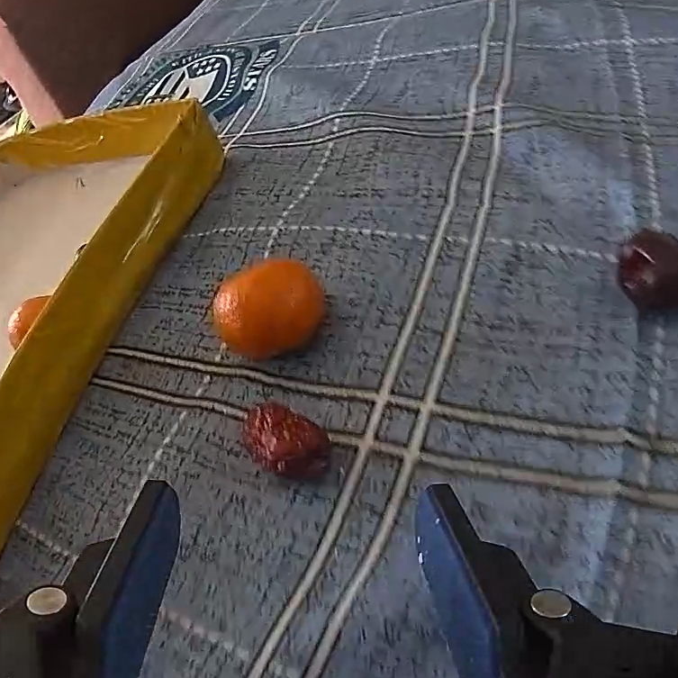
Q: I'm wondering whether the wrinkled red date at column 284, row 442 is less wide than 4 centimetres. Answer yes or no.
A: yes
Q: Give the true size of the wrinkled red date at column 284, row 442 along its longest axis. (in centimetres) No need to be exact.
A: 3 centimetres
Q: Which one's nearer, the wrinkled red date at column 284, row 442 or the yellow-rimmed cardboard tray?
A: the wrinkled red date
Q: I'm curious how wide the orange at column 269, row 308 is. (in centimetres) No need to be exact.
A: 4 centimetres
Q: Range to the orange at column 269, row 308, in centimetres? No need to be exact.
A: 18 centimetres
